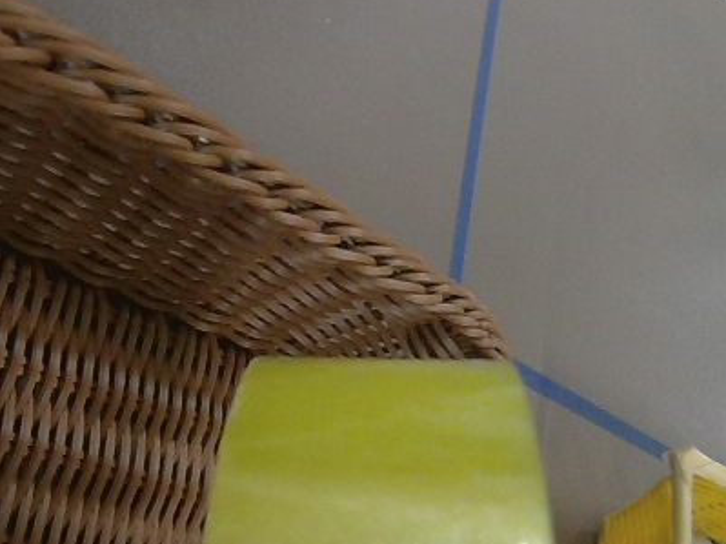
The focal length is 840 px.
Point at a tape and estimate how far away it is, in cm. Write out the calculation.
Pixel: (381, 506)
Edges: (211, 501), (544, 501)
Size in pixels = 544 - 211 = 333 px
Physical size ≈ 4.8 cm
Depth = focal length · physical size / size in pixels = 840 · 4.8 / 333 = 12.1 cm
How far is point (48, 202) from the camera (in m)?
0.21
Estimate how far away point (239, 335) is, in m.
0.27
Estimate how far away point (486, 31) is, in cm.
42.9
